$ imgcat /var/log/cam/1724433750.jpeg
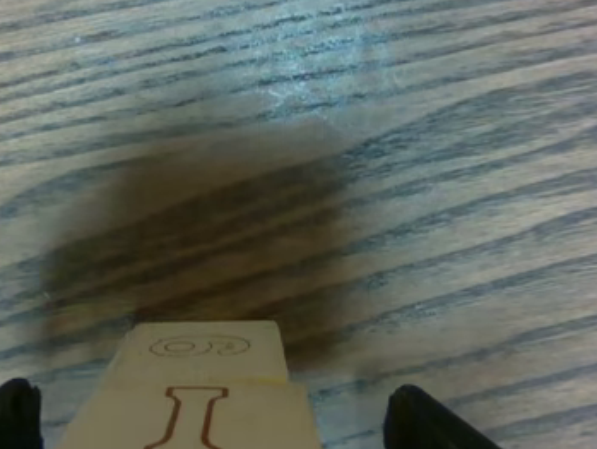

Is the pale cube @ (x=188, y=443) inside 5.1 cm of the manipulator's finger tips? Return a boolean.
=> true
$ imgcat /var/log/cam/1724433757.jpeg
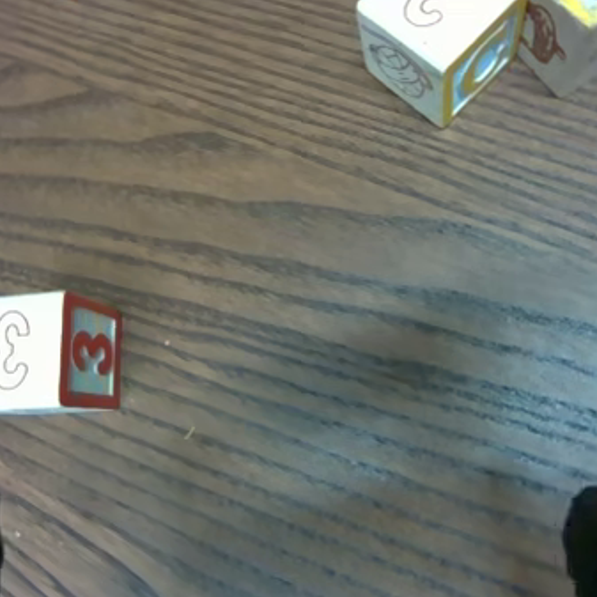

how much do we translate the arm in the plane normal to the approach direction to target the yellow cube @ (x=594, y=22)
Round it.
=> 7 cm to the right / 8 cm up
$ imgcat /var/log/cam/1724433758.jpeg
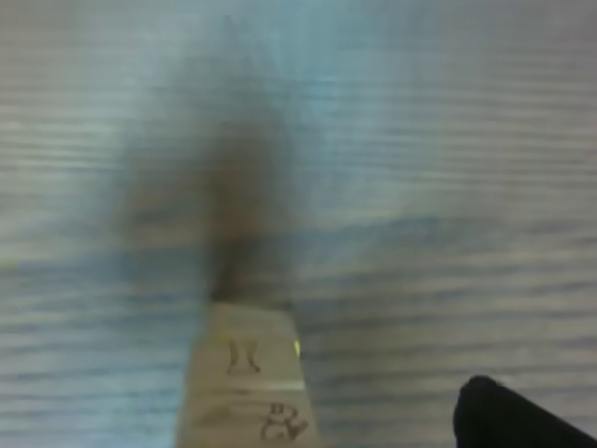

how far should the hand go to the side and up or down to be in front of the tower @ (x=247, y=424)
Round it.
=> 0 cm to the right / 2 cm down
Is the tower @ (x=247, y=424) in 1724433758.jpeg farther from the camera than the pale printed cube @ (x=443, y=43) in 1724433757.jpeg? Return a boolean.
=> false
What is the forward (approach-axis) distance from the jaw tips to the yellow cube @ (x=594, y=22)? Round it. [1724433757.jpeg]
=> 7 cm
